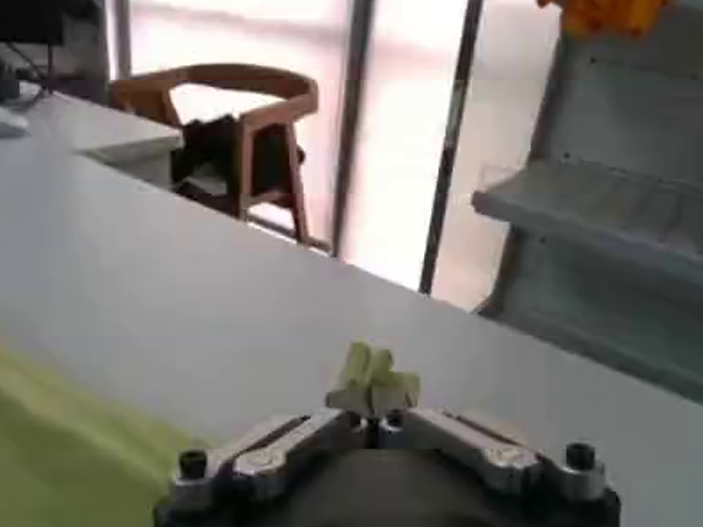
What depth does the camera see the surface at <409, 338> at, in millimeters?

444 mm

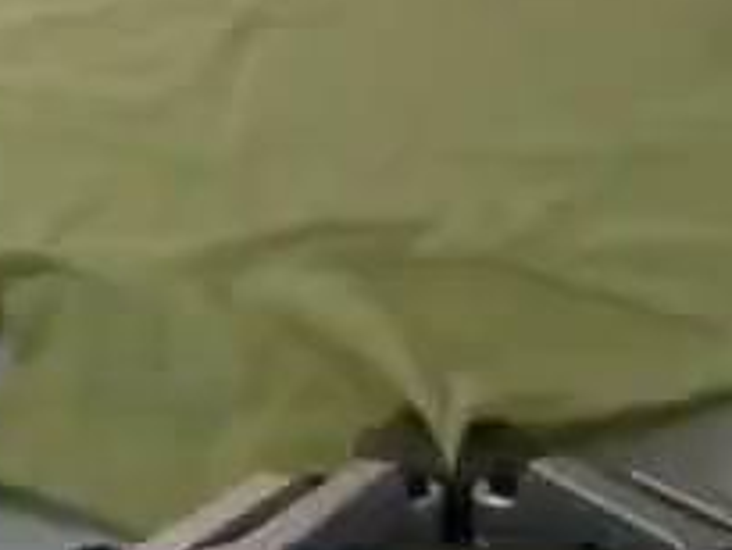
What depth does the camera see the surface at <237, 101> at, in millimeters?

383 mm

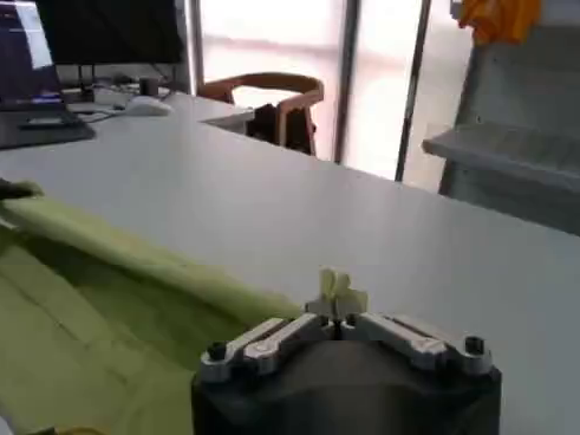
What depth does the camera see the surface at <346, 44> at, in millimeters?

1867 mm

